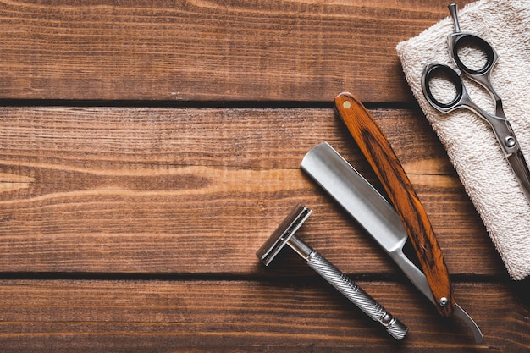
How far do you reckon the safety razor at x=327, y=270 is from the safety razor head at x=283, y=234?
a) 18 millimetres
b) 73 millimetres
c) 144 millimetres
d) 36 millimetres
d
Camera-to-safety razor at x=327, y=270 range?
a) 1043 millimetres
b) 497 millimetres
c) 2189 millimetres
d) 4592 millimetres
b
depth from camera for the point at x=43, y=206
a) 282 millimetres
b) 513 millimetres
b
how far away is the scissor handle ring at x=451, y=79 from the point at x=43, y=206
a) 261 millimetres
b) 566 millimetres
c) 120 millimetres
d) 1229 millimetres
a
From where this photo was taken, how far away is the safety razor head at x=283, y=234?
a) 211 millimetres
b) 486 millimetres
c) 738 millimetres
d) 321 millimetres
b
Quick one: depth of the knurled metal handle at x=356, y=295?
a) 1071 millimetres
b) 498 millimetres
b
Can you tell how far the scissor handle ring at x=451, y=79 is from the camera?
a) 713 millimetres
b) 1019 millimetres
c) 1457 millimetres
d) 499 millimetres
d
